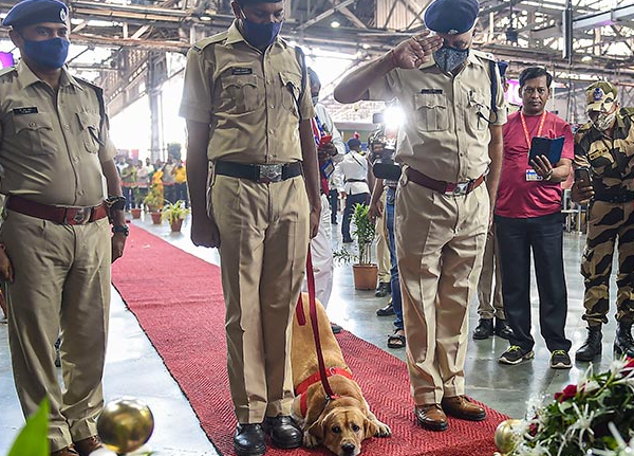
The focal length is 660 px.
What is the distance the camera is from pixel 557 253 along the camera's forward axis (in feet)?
12.5

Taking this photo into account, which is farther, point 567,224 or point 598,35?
point 598,35

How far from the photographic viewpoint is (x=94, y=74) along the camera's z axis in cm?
2342

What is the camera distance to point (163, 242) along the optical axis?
1028 centimetres

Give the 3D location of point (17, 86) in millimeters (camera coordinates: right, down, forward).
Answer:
(-1099, -519, 2380)

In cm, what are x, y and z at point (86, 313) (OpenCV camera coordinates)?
(-90, 34, 256)

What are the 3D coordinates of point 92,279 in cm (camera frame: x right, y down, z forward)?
(-88, 20, 256)

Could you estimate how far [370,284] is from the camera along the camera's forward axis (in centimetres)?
626

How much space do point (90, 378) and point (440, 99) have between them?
6.04 feet

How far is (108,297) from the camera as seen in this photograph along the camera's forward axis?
2648 mm

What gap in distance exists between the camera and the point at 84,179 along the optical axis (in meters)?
2.47

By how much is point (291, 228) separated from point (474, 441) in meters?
1.13

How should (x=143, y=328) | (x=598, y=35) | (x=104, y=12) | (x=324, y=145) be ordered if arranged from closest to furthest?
(x=324, y=145), (x=143, y=328), (x=104, y=12), (x=598, y=35)

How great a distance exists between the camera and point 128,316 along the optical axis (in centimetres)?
518

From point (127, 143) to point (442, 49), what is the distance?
87.6 ft

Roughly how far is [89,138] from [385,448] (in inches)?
66.4

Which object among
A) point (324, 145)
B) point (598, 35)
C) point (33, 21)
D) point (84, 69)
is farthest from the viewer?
point (84, 69)

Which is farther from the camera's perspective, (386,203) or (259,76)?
(386,203)

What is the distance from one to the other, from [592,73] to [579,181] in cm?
1448

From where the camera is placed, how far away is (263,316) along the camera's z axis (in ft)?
8.73

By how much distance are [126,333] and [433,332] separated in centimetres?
255

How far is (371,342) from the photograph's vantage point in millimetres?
4394

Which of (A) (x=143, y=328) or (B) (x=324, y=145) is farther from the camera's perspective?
(A) (x=143, y=328)
